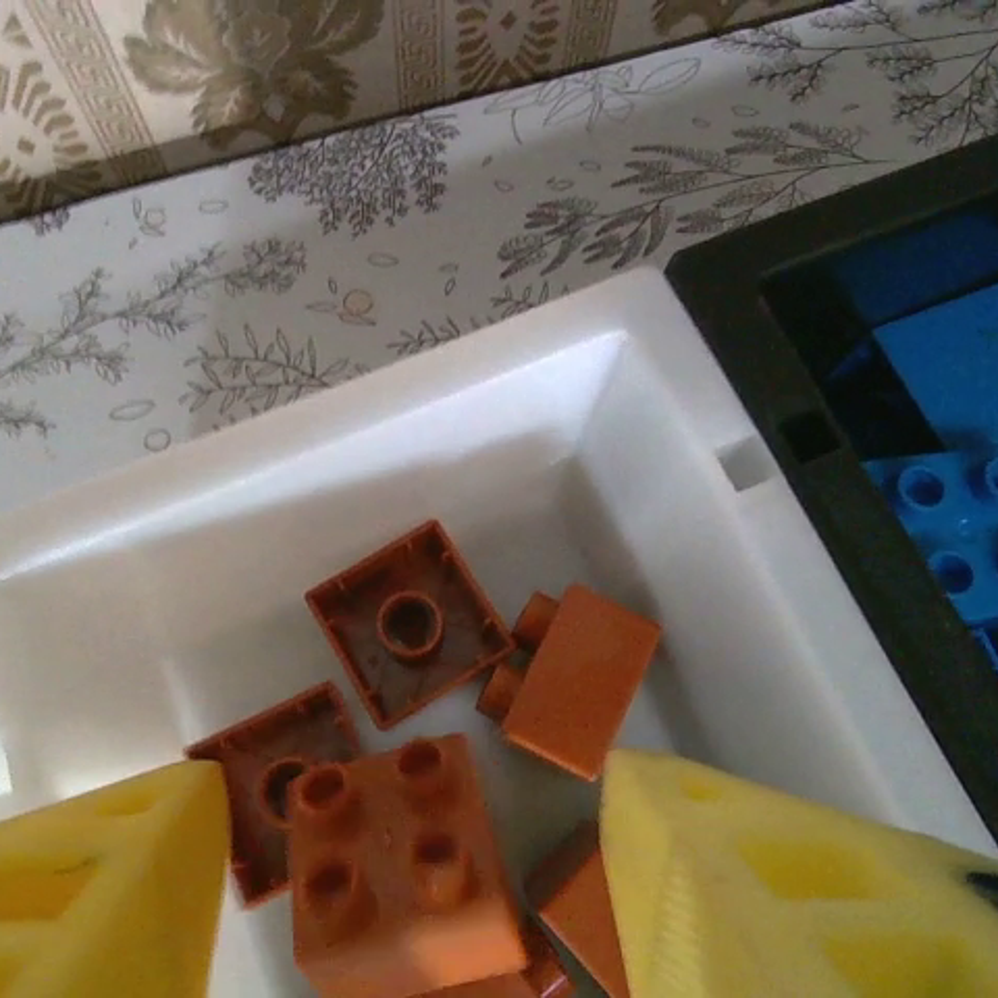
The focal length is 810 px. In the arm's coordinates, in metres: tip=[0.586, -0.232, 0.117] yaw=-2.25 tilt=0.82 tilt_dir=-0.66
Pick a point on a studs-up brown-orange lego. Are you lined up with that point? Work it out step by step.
Studs-up brown-orange lego: at (404, 863)
Going straight down, the gripper lands at: (421, 800)
Error right in the picture ≈ -0.003 m
Error up in the picture ≈ -0.009 m
Picture right, in the arm's axes = (cos(yaw), sin(yaw)) = (cos(-2.25), sin(-2.25)) = (-0.628, -0.778)
Picture up, in the arm's axes = (-sin(yaw), cos(yaw)) = (0.778, -0.628)
Move = error right · picture right + error up · picture up = -0.003 · (-0.628, -0.778) + (-0.009) · (0.778, -0.628) = (-0.005, 0.008) m
Target = tip + move = (0.586, -0.232) + (-0.005, 0.008) = (0.581, -0.224) m
Distance to move = √((-0.005)² + 0.008²) = 0.009 m
Lined up (within 0.02 m)? 0.009 < 0.02, so yes
